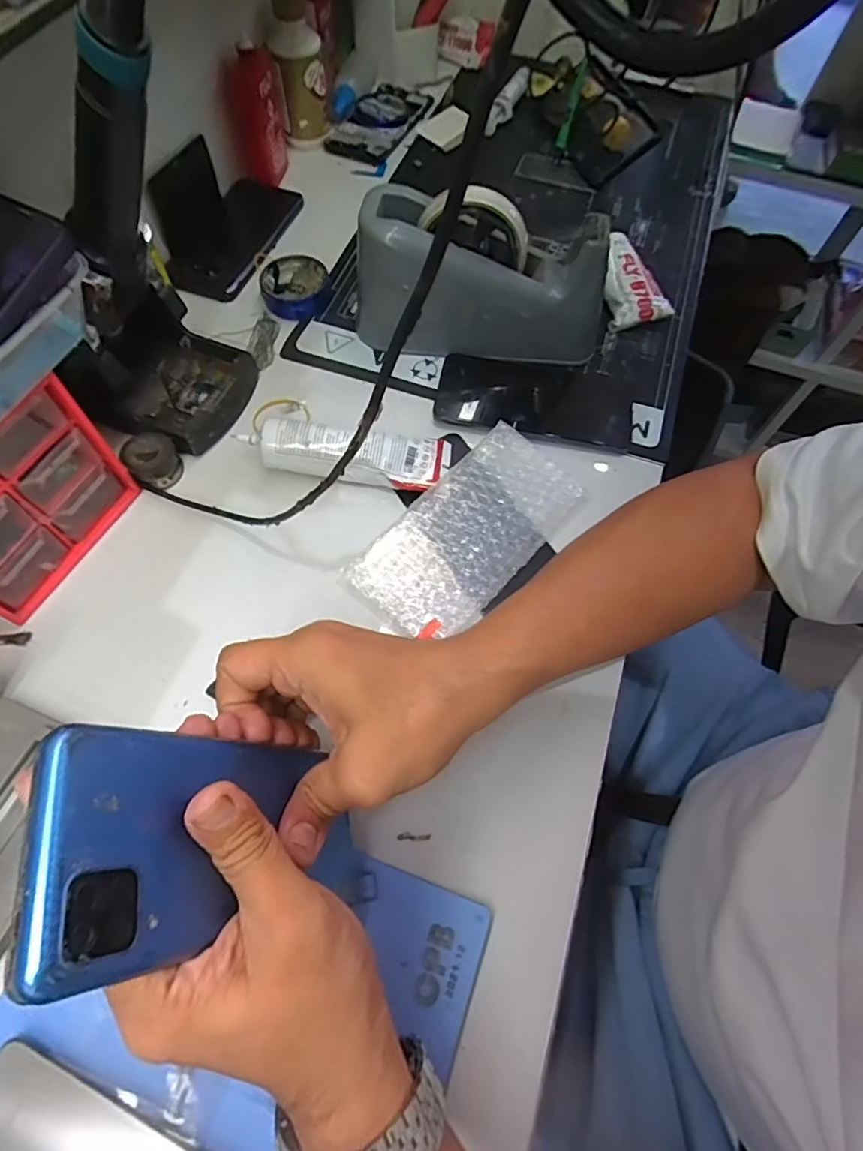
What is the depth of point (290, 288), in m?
0.491
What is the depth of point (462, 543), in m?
0.385
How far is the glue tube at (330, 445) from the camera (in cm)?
42.0
